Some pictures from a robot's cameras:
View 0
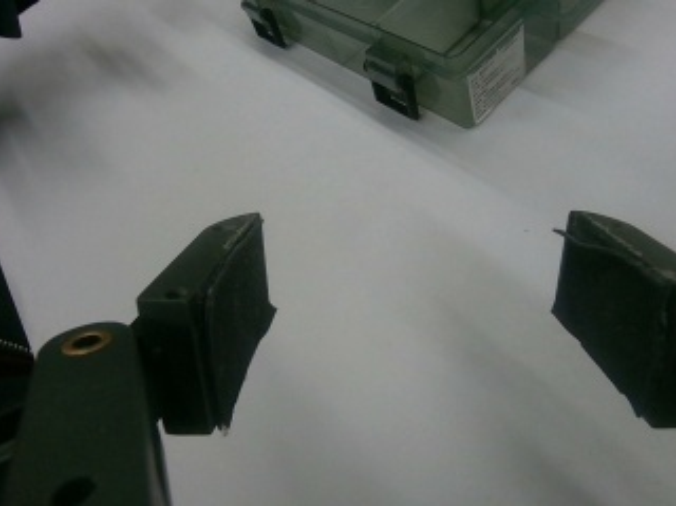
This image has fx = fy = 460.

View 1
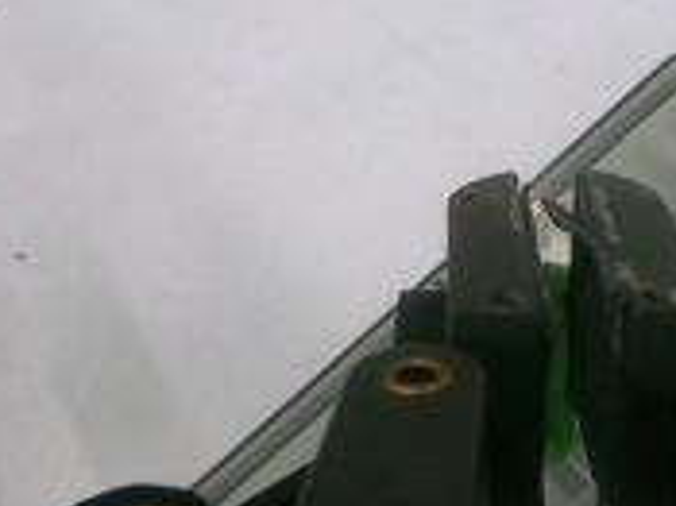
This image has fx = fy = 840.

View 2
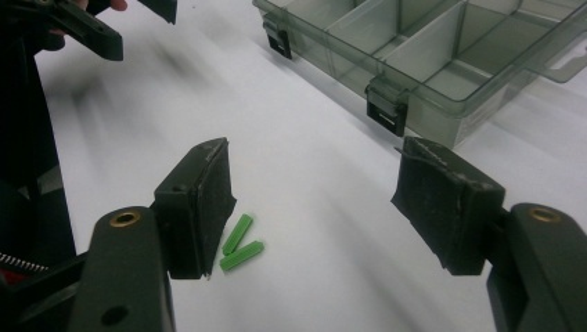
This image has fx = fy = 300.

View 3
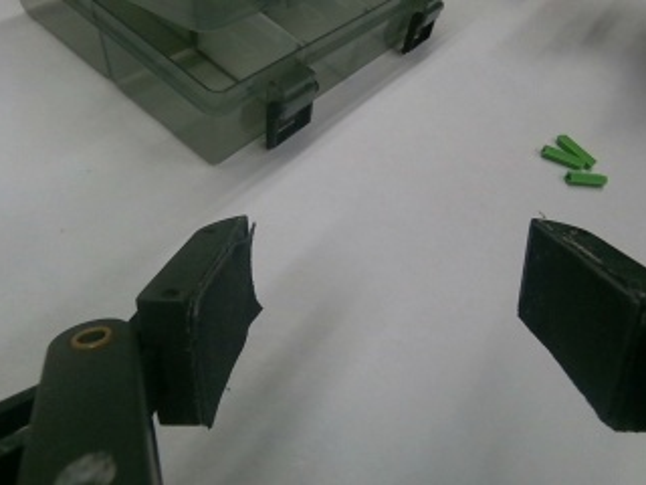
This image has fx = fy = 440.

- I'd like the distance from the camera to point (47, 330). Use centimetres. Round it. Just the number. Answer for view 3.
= 14
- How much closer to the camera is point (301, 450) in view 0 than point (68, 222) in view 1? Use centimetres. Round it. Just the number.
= 11
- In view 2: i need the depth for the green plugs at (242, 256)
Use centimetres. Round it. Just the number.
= 16
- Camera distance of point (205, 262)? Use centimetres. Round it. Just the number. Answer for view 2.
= 8
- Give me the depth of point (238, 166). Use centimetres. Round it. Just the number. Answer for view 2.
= 20
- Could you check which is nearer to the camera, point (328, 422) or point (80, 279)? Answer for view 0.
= point (328, 422)
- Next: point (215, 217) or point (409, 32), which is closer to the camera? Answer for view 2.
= point (215, 217)
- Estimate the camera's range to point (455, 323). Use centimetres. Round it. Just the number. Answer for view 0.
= 16
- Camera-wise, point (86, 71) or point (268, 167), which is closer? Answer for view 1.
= point (268, 167)
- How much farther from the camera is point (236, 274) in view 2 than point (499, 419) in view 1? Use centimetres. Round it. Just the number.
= 8
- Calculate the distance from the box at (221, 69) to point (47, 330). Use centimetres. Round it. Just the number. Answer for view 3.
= 14
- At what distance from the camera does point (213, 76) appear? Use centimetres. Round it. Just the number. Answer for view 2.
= 27
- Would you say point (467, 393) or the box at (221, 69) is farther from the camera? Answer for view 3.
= box at (221, 69)
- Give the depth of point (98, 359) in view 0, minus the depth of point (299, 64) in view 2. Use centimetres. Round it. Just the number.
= -17
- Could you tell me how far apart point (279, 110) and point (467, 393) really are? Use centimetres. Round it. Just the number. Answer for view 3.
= 13
